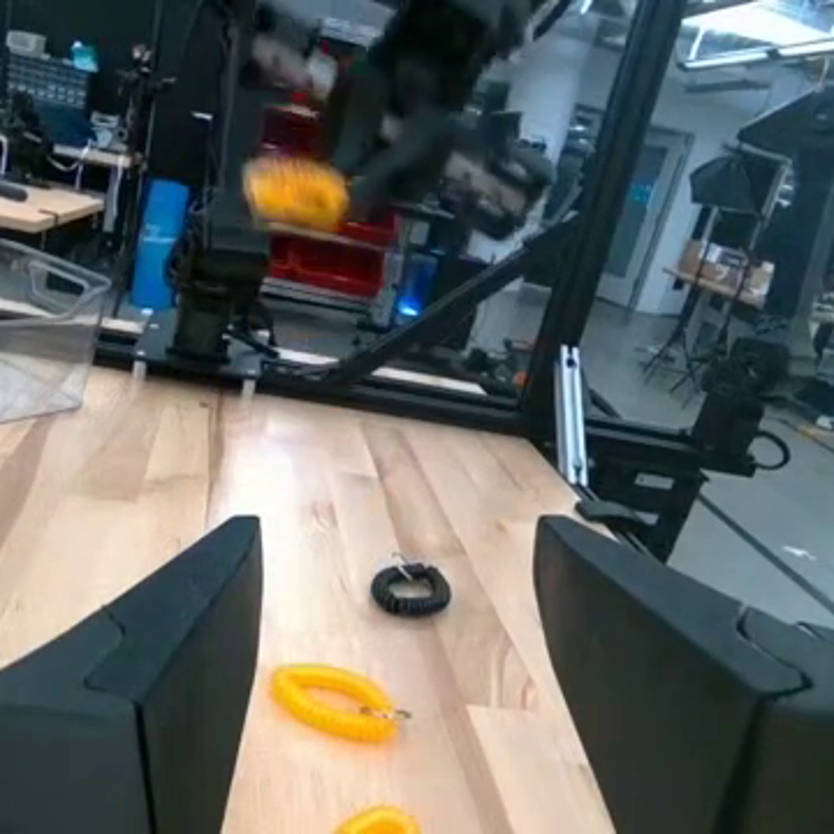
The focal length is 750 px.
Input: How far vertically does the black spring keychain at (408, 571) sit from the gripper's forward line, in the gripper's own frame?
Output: Should be 0.197 meters down.
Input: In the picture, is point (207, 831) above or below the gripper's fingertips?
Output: In the picture, point (207, 831) is below the gripper's fingertips.
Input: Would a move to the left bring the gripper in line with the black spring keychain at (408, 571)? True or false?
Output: false
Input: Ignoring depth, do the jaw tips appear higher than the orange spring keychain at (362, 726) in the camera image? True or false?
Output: True.
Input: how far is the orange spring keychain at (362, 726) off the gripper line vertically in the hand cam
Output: Jog 0.194 meters down.
